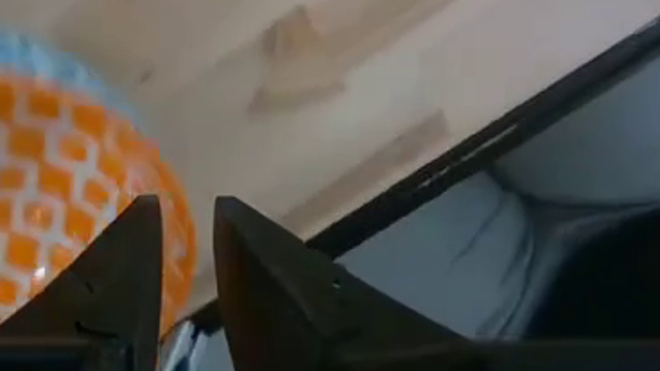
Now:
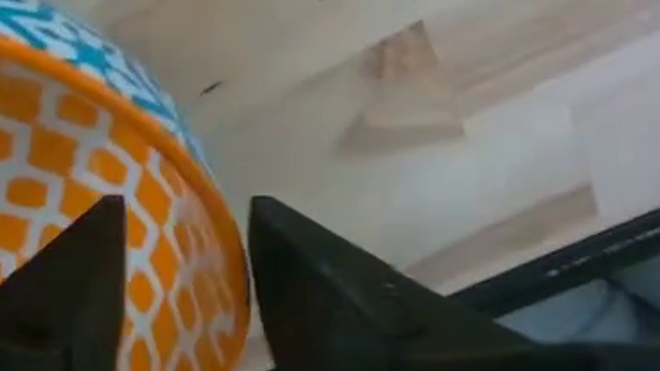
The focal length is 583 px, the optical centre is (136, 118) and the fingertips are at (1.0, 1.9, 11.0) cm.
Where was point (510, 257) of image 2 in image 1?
[395, 172]
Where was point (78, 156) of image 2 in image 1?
[51, 147]
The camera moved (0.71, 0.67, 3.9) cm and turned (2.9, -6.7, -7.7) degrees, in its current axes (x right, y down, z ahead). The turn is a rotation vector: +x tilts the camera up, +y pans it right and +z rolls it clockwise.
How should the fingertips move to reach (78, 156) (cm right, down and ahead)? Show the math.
Same point in image 1: (51, 147)
Lens distortion: small
Without the rotation = (51, 147) rotated by (-2.9, 6.7, 7.7) degrees = (114, 169)
Shift in x = 114 − 78 = 36 px
Pixels from centre = 114 − 136 = -22 px
Depth = (focal length × move right − pixels from centre × move ahead) ÷ shift = (583 × 0.71 − (-22) × 3.9) ÷ 36 = (413.93 − (-85.8)) ÷ 36 = 499.73 ÷ 36 = 13.9 cm
Right of the camera = (x − centre x) × depth ÷ focal length = (78 − 136) × 13.9 ÷ 583 = -1.4 cm
Down from the camera = (y − centre y) × depth ÷ focal length = (156 − 118) × 13.9 ÷ 583 = 0.9 cm
From the fingertips = (right, down, depth) − fingertips = (-1.4, 0.9, 13.9) − (1.0, 1.9, 11.0) = (-2.4, -1.0, 2.9) cm
Would closing now pinch that exact spot? no
